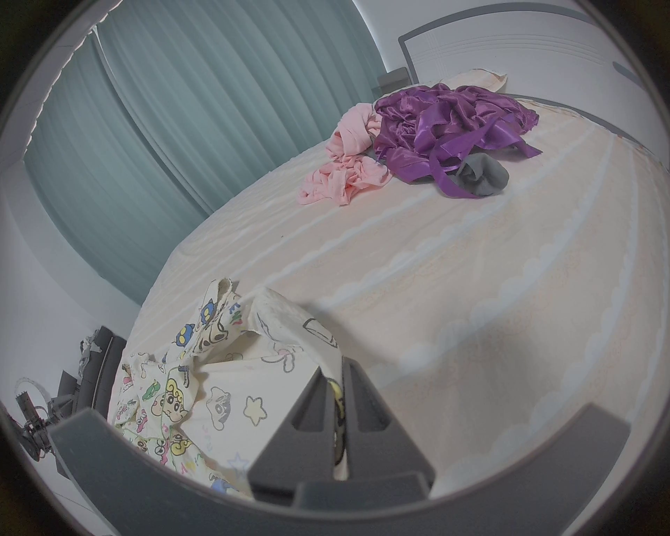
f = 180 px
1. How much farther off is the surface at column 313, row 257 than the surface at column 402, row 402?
The surface at column 313, row 257 is farther by 12.7 cm.
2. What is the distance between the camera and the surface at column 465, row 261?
Roughly 13.0 cm from the viewpoint.
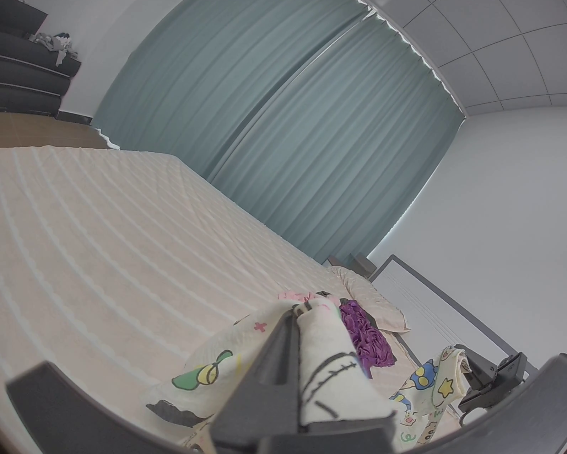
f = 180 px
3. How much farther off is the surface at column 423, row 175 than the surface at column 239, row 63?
The surface at column 423, row 175 is farther by 39.4 cm.
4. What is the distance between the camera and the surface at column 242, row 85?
Roughly 132.5 cm from the viewpoint.
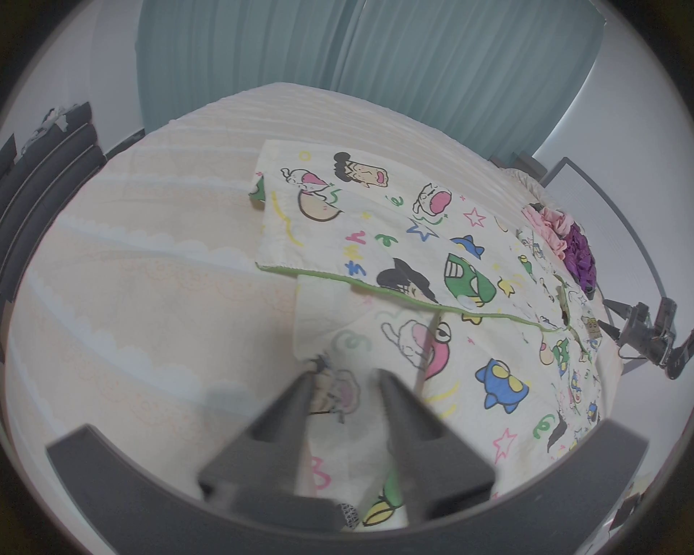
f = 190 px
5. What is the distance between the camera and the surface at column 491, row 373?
Roughly 9.9 cm from the viewpoint.
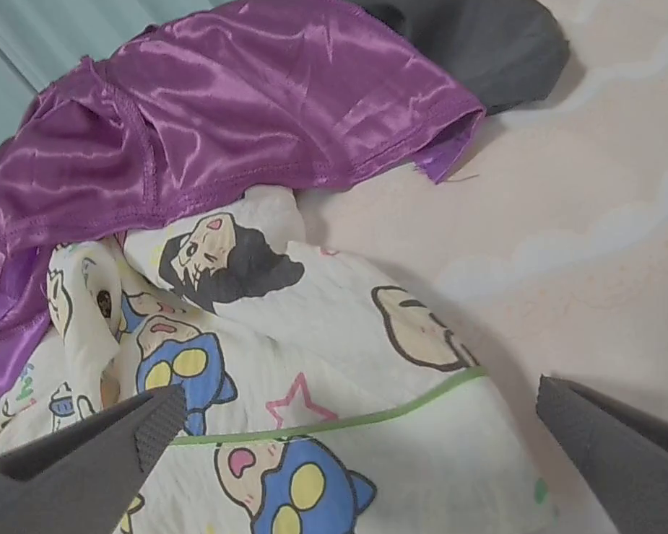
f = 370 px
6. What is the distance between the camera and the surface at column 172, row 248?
Roughly 14.8 cm from the viewpoint.
